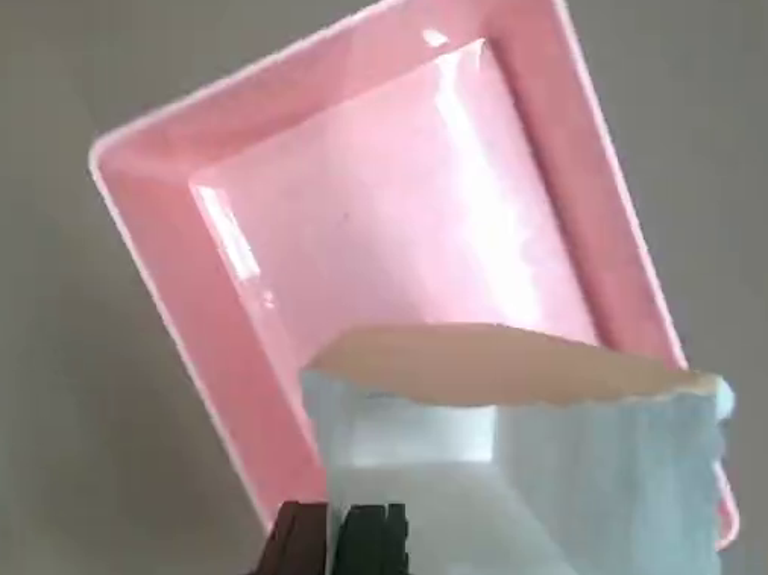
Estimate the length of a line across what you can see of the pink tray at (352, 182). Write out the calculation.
Physical span ≈ 23.8 cm
Opposite edges: (165, 321), (611, 150)
Span in the image = √((611 − 165)² + (321 − 150)²) = 478 px
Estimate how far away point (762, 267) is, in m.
0.377
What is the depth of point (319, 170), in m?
0.383
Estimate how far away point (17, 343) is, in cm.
42.3
